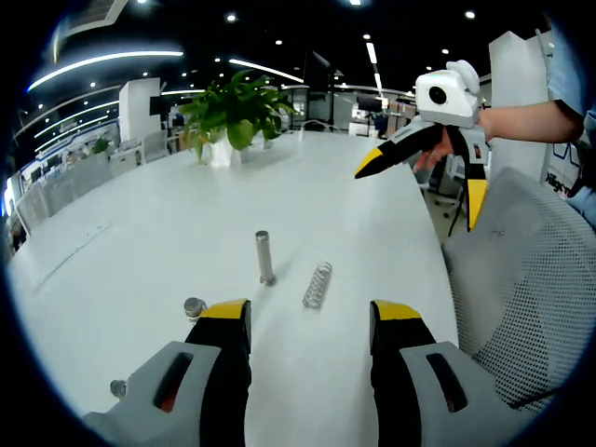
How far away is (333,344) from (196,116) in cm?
65.0

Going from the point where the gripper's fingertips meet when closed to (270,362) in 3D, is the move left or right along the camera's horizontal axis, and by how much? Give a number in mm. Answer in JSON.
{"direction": "left", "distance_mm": 30}

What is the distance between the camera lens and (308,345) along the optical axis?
13.0cm

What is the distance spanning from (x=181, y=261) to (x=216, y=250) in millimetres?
49

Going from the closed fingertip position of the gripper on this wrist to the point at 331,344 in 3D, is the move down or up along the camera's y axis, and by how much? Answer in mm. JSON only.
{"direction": "down", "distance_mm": 41}

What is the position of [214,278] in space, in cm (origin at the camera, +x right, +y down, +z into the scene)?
(-9.7, 6.6, 18.6)

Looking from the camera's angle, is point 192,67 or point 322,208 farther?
point 192,67

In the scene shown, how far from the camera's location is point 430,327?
0.133 m

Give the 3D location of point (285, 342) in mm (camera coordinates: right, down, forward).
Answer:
(-17, 98, 132)

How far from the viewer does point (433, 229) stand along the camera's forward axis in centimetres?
28.1

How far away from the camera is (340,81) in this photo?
489.6 centimetres

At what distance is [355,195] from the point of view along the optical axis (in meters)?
0.391

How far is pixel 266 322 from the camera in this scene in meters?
0.147

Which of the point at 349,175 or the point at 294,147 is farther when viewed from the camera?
the point at 294,147

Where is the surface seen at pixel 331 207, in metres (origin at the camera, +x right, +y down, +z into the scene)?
(0.042, -0.017, 0.339)

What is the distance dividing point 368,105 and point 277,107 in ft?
14.831

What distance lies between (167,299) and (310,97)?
615.0 centimetres

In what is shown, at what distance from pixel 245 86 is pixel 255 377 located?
60.6 centimetres

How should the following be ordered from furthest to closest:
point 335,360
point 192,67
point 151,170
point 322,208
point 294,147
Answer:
1. point 192,67
2. point 294,147
3. point 151,170
4. point 322,208
5. point 335,360

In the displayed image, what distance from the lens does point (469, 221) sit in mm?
126

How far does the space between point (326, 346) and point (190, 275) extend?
0.524 feet

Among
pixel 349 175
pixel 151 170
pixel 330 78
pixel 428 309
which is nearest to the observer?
pixel 428 309

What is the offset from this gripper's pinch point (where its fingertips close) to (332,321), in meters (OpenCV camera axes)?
(0.019, 0.030, 0.034)

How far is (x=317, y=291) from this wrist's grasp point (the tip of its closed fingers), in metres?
0.064

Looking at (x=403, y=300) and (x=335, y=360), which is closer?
(x=335, y=360)

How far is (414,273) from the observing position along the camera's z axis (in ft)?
0.648

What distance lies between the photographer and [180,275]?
0.183 metres
